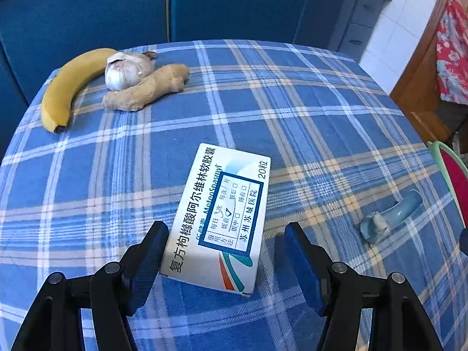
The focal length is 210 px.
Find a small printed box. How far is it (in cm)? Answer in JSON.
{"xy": [215, 241], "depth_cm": 11.1}
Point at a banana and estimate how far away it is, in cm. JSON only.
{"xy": [86, 66], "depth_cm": 19.3}
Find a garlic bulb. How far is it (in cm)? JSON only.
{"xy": [126, 69], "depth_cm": 18.0}
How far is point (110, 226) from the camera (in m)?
0.123
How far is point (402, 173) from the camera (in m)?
0.177
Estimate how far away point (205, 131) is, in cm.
17.8
